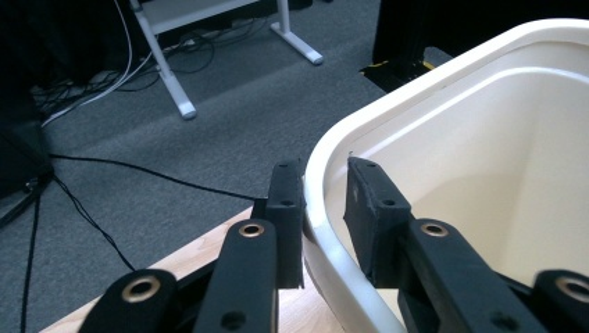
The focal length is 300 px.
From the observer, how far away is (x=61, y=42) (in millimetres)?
1469

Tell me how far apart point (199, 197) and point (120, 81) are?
951 mm

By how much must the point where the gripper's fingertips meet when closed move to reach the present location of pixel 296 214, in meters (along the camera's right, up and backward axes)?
(-0.009, -0.005, 0.036)

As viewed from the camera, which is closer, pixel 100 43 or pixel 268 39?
pixel 100 43

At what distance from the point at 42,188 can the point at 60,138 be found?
0.301 metres

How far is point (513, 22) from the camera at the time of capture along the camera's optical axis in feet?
3.549

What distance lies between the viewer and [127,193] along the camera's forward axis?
1.208m

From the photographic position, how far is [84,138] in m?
1.410

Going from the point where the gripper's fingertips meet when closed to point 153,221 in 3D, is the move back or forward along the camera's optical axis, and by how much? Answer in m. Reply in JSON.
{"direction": "forward", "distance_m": 1.014}

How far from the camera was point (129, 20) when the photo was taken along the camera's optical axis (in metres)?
1.503

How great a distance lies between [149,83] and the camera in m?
1.632

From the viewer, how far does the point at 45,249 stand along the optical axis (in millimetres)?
1078

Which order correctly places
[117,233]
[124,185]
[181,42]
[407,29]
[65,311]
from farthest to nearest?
1. [181,42]
2. [407,29]
3. [124,185]
4. [117,233]
5. [65,311]

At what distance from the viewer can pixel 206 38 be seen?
1.875 metres

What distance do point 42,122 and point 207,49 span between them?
933 millimetres

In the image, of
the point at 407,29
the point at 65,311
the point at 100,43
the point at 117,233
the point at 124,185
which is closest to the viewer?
the point at 65,311

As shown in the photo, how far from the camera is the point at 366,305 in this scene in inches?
2.84

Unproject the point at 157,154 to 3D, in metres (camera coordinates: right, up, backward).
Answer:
(-0.606, 0.055, -1.323)

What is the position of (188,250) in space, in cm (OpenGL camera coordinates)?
(-14.1, -11.0, -39.6)

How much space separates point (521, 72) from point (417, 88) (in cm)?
8.5

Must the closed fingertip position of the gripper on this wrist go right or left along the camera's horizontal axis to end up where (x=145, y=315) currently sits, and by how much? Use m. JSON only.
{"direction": "left", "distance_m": 0.035}

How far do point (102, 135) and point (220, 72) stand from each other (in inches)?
26.27

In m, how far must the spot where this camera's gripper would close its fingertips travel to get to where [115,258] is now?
1.171

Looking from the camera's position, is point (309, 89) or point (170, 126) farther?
point (309, 89)

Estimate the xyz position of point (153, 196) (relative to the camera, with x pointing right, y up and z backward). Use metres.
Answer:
(-0.564, -0.116, -1.195)

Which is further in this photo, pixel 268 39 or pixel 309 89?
pixel 268 39

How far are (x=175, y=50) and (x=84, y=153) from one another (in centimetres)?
82.3
